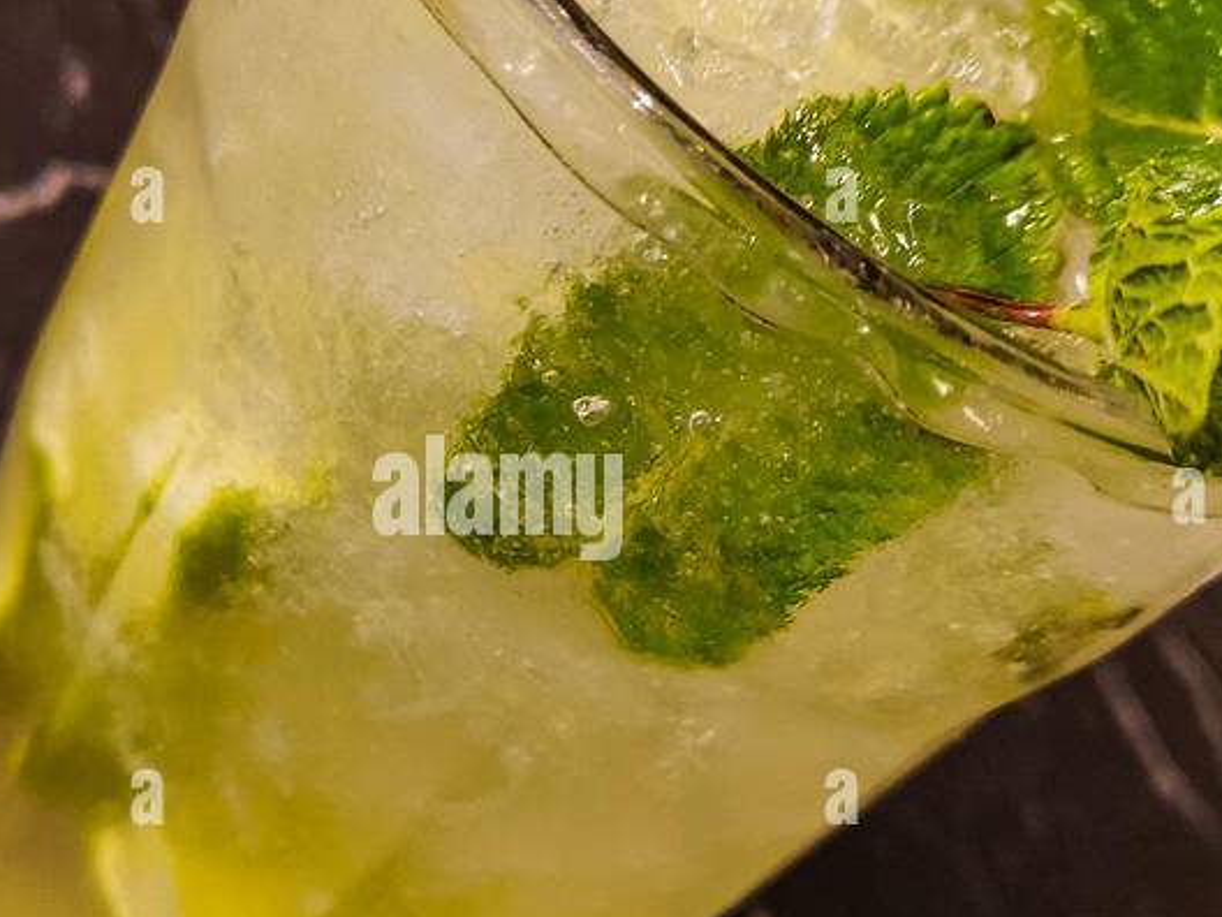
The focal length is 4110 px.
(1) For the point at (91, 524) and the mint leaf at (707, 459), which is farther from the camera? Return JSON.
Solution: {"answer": "point at (91, 524)"}
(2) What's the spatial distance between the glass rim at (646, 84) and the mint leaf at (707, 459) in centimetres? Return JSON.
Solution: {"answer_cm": 3.2}
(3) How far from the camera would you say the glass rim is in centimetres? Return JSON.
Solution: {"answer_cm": 27.8}
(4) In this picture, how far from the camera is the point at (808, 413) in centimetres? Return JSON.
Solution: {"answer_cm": 29.2}
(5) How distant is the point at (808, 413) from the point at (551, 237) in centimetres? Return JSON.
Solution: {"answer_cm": 2.2}
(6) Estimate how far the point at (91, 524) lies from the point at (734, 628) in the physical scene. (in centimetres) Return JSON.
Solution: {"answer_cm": 6.4}
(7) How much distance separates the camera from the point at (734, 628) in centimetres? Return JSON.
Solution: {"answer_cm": 31.0}
